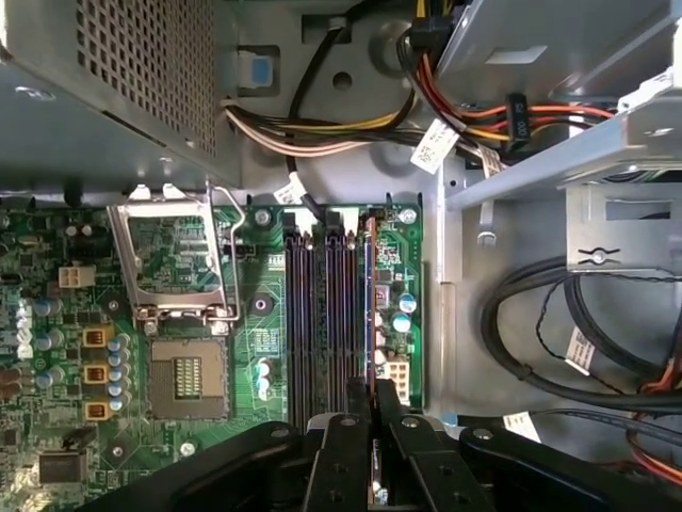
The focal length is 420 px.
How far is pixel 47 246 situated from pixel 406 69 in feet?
0.630

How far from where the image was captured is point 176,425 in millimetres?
213

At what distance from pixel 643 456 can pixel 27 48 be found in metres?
0.264

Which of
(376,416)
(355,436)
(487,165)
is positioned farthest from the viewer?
(487,165)

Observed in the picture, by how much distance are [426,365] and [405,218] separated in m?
0.078

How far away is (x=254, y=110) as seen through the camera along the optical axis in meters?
0.217

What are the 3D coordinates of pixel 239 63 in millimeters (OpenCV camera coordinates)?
(-53, -102, 216)

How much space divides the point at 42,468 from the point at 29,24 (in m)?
0.226

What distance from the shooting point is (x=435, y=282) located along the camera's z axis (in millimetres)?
220

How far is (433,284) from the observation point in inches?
8.65

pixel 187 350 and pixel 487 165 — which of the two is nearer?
pixel 487 165

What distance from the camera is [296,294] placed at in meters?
0.205

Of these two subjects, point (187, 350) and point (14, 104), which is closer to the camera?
point (14, 104)

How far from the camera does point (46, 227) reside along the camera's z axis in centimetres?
21.0

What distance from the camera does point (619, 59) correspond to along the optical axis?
154mm

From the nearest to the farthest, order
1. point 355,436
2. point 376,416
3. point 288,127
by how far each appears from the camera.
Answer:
point 355,436
point 376,416
point 288,127

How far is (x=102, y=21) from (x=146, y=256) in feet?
0.440

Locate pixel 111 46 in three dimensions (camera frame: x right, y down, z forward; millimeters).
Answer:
(-55, -51, 99)

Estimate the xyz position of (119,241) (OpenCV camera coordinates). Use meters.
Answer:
(-0.101, -0.009, 0.190)

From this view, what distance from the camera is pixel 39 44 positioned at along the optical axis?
0.244 feet

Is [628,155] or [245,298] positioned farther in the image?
[245,298]

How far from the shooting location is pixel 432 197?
21.8cm

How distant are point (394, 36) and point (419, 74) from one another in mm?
65
